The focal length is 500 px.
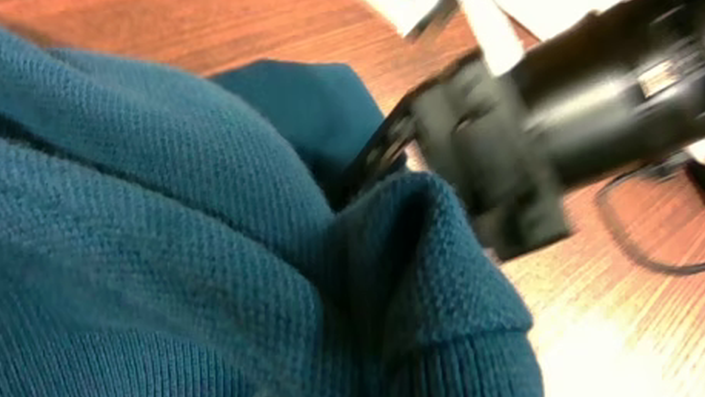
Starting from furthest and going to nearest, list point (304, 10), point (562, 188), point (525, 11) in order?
point (525, 11)
point (304, 10)
point (562, 188)

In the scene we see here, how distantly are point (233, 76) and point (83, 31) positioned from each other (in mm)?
79

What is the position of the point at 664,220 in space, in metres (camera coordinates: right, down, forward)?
(0.248, 0.018, 0.388)

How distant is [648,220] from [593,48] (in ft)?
0.907

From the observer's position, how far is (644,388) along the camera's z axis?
0.327m

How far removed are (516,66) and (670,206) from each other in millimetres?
309

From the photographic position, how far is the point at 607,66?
0.156 meters

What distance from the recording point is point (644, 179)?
384 mm

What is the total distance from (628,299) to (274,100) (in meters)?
0.280

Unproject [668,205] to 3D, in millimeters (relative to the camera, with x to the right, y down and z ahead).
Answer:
(258, 6, 397)

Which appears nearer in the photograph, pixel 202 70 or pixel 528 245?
pixel 528 245

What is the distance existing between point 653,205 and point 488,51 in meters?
0.293

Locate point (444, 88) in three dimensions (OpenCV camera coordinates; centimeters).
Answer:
(3.2, -3.8, 17.1)

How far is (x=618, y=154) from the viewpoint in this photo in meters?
0.164

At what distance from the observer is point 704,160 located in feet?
1.372

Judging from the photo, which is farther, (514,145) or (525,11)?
(525,11)

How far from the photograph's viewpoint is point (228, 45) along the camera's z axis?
278 millimetres

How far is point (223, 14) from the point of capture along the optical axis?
0.283 m

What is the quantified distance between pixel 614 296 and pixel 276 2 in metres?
0.297

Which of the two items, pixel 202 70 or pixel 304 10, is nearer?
pixel 202 70

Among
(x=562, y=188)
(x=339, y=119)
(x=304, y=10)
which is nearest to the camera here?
(x=562, y=188)

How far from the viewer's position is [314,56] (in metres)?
0.300

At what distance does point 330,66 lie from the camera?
26.9 centimetres
